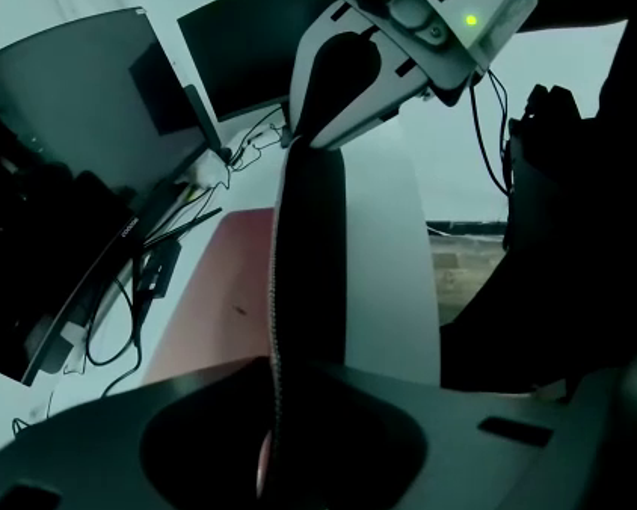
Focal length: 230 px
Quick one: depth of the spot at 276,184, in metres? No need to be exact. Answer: 0.51 m
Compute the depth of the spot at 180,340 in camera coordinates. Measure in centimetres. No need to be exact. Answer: 29 cm
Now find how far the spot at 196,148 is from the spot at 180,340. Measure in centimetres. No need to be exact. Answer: 43 cm
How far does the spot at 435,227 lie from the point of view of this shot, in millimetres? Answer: 1243 mm
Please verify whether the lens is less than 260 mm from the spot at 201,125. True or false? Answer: false
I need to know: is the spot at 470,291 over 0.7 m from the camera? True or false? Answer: true
